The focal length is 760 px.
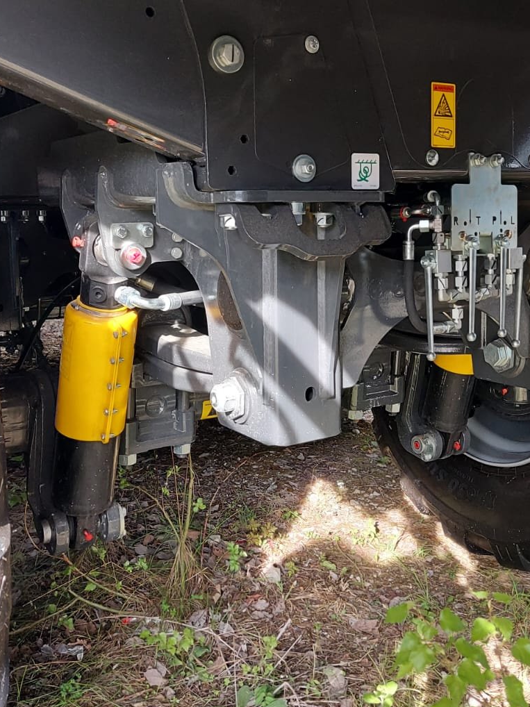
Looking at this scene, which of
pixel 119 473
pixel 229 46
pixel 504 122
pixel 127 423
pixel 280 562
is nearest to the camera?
pixel 229 46

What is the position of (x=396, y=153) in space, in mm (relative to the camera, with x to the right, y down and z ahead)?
(268, -405, 1499)

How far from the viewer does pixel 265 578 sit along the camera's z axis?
2.67 meters

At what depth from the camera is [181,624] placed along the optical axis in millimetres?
2392

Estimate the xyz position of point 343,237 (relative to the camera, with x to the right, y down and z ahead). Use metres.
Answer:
(0.16, -0.24, 1.53)

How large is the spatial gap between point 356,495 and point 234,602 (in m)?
0.92

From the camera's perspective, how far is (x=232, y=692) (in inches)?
84.9

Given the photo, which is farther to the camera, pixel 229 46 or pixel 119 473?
pixel 119 473

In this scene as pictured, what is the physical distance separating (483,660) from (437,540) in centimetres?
130

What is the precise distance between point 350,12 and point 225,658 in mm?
1787

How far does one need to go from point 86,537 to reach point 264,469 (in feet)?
4.72

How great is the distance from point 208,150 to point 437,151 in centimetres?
53

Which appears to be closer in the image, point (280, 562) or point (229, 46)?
point (229, 46)

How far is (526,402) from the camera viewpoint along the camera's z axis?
2.50 metres

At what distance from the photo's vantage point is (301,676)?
2219 mm

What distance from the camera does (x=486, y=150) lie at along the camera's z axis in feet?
5.30

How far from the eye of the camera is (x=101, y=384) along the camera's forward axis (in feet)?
6.08

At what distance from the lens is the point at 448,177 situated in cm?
163

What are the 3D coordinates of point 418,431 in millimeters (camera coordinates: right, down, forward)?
(511, 258, 2519)

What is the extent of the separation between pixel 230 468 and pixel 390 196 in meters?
1.75

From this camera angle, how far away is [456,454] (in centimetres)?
265

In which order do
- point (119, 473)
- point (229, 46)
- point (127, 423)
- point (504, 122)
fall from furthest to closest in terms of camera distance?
point (119, 473) → point (127, 423) → point (504, 122) → point (229, 46)
